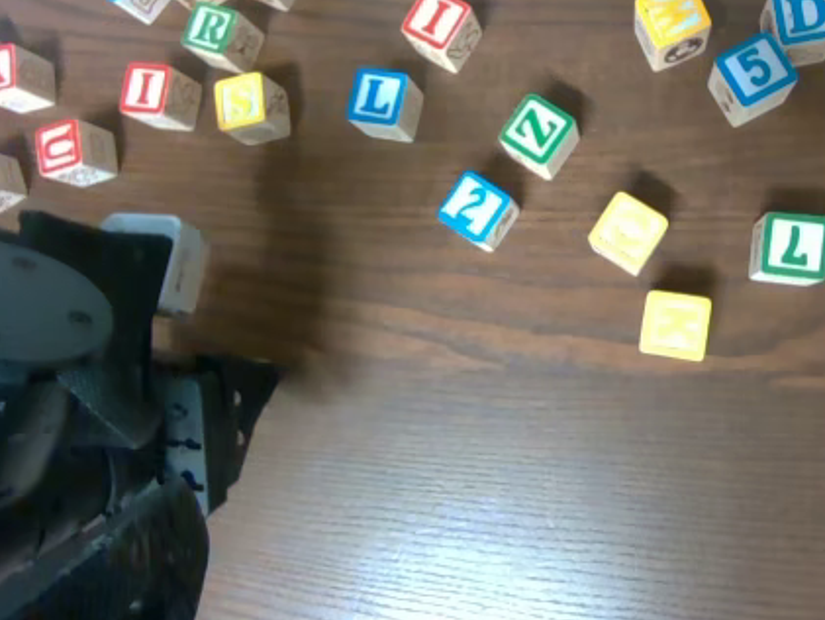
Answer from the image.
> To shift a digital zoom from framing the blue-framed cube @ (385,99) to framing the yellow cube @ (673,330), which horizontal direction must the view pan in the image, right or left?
right
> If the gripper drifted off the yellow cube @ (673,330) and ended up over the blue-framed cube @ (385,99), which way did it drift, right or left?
left
